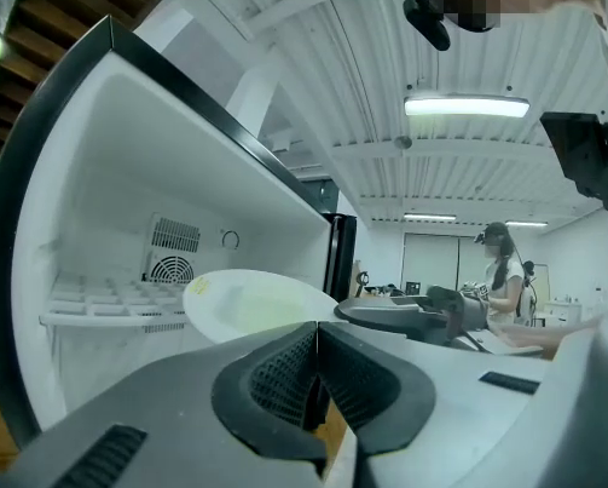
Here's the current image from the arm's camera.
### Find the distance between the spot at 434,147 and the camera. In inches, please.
Estimated at 94.1 inches.

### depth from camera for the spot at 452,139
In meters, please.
Roughly 2.228 meters.

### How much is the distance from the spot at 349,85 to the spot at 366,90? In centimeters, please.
roughly 23.6 centimeters

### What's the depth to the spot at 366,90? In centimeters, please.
I'd say 186.8 centimeters.

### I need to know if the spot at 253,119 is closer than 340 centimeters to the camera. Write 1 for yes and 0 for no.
1

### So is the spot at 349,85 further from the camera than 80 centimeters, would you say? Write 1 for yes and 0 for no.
1

